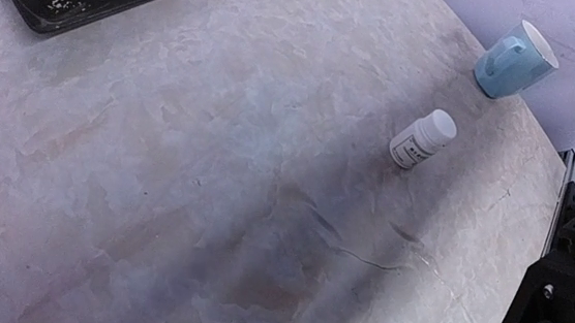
What's the grasp width for the small white bottle? Roughly is fine. Reply in plain English.
Answer: Looks like 32 millimetres.
How far into the scene is the pale blue ceramic mug, counting from the camera? Roughly is fine. Reply in plain English.
Answer: Close to 405 millimetres.
